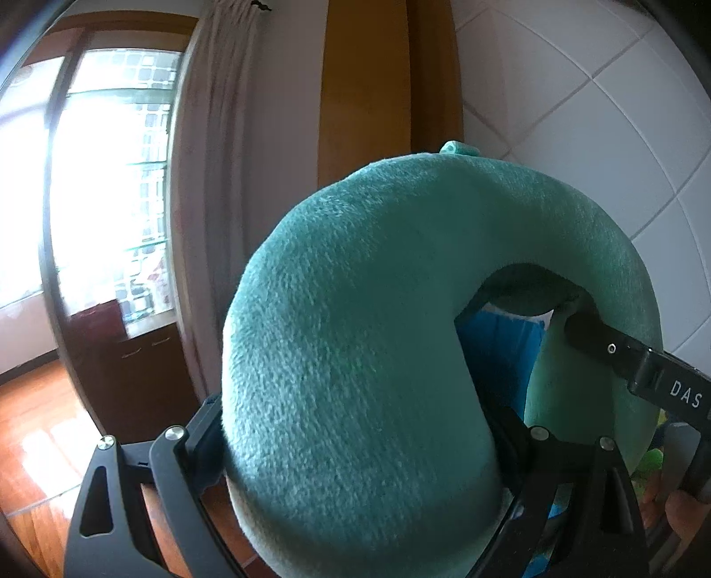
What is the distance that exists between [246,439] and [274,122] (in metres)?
1.33

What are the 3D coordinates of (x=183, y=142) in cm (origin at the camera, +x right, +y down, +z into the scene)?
(-69.0, -63.3, 79.9)

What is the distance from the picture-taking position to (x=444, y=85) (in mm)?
538

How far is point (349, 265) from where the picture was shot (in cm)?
8.1

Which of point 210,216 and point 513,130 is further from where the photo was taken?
point 210,216

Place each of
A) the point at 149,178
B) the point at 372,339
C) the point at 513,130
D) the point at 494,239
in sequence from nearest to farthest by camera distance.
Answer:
the point at 372,339 < the point at 494,239 < the point at 513,130 < the point at 149,178

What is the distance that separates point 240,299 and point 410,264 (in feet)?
0.19

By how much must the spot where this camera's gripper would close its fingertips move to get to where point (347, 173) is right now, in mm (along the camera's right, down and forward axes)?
(-22, -397, 587)

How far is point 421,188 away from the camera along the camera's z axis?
9.7cm

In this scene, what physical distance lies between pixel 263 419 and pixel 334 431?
2.1 cm

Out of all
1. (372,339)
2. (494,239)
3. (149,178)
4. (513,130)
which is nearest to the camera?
(372,339)

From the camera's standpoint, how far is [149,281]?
1104mm

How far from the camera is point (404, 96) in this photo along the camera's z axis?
560mm

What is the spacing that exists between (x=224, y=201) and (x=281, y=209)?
287mm

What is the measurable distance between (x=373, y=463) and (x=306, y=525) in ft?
0.08

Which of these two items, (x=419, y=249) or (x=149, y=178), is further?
(x=149, y=178)

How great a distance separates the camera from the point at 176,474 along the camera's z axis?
5.2 cm

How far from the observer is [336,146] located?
707 mm

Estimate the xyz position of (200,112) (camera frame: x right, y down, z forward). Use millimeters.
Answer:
(-639, -774, 790)

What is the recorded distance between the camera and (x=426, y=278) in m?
0.09

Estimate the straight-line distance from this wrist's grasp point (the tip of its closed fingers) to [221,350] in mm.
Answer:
1184

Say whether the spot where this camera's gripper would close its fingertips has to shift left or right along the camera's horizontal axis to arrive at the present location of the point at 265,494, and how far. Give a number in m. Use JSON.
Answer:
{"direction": "left", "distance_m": 0.024}

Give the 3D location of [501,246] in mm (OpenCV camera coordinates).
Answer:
(64, -24, 105)

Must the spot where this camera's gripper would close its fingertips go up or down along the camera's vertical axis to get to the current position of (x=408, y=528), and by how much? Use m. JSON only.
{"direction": "down", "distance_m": 0.021}

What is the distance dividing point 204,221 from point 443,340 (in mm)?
1122

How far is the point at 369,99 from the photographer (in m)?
0.61

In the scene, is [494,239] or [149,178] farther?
[149,178]
